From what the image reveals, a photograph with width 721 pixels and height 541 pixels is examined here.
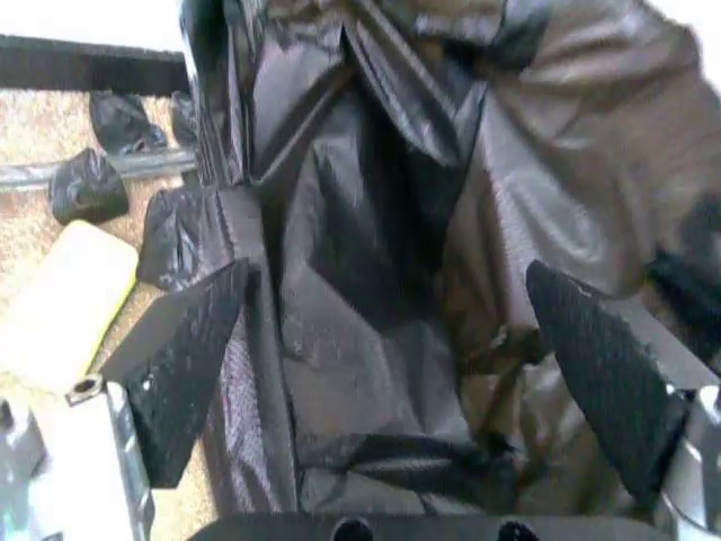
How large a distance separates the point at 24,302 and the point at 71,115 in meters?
0.177

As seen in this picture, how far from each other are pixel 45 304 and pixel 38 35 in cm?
20.5

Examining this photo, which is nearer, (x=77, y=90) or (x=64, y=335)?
(x=64, y=335)

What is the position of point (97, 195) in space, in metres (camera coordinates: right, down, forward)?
(-0.261, -0.059, 0.362)

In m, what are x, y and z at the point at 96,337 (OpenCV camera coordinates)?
(-0.240, 0.043, 0.332)

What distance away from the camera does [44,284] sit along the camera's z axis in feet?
1.063

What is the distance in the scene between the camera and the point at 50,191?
0.339m

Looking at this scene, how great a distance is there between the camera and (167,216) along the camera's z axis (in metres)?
0.390

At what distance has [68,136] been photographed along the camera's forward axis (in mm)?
396

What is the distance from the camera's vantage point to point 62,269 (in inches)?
13.06

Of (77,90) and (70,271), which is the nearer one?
(70,271)

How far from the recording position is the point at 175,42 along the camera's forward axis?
398 millimetres

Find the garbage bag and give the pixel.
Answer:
[372, 227]

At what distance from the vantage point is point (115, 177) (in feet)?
1.217

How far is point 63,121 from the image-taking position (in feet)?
1.309

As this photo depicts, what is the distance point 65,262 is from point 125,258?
0.157 ft

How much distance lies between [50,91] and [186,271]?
221mm
